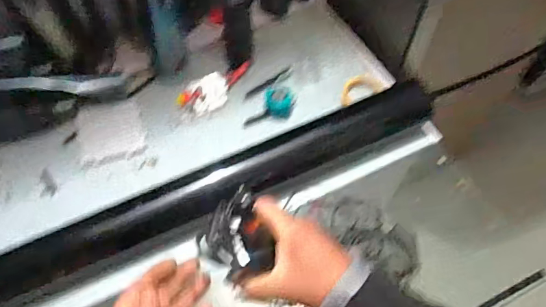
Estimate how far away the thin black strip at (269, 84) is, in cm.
106.8
